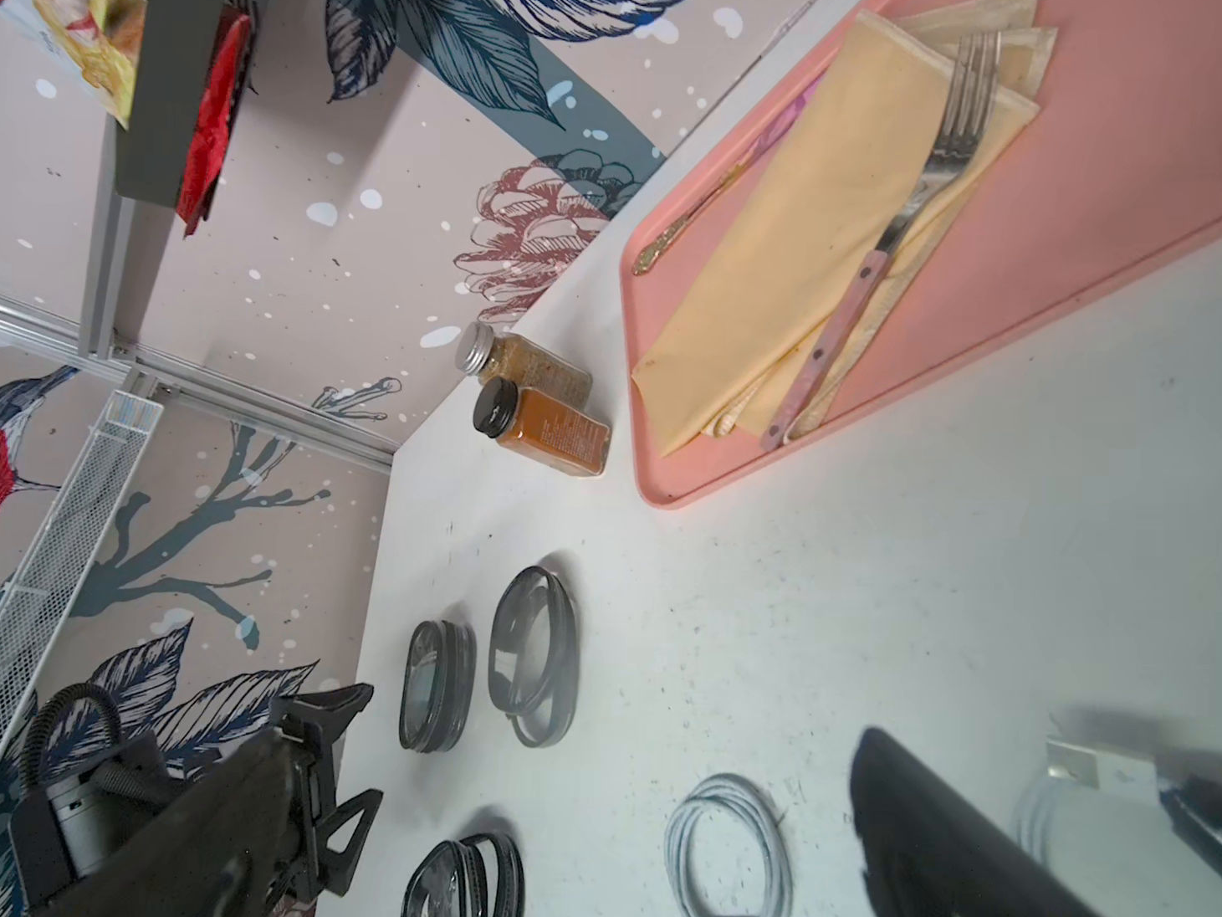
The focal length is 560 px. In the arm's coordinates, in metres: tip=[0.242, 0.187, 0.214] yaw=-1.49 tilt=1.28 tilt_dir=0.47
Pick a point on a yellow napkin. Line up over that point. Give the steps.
Yellow napkin: pixel (844, 168)
Where the gripper would land: (1021, 822)
Offset right in the picture: about 0.038 m (as if seen from straight overhead; perspective puts the point's pixel left of the landing spot)
Offset up in the picture: about 0.312 m
Picture right, in the arm's axes = (cos(yaw), sin(yaw)) = (cos(-1.49), sin(-1.49)) = (0.081, -0.997)
Picture up, in the arm's axes = (-sin(yaw), cos(yaw)) = (0.997, 0.081)
Move = offset right * picture right + offset up * picture up = 0.038 * (0.081, -0.997) + 0.312 * (0.997, 0.081) = (0.314, -0.013) m
Goal = tip + move = (0.242, 0.187) + (0.314, -0.013) = (0.556, 0.174) m
Length of the move = sqrt(0.314^2 + (-0.013)^2) = 0.314 m
Lined up before moving (within 0.02 m)? 0.314 >= 0.02, so no
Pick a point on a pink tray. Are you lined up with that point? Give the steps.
Pink tray: pixel (1206, 99)
Where the gripper would land: (1021, 822)
Offset right in the picture: about 0.155 m
Offset up in the picture: about 0.217 m
Picture right, in the arm's axes = (cos(yaw), sin(yaw)) = (cos(-1.49), sin(-1.49)) = (0.081, -0.997)
Picture up, in the arm's axes = (-sin(yaw), cos(yaw)) = (0.997, 0.081)
Move = offset right * picture right + offset up * picture up = 0.155 * (0.081, -0.997) + 0.217 * (0.997, 0.081) = (0.229, -0.137) m
Goal = tip + move = (0.242, 0.187) + (0.229, -0.137) = (0.471, 0.050) m
Length of the move = sqrt(0.229^2 + (-0.137)^2) = 0.267 m
Lined up (within 0.02 m)? 0.267 >= 0.02, so no
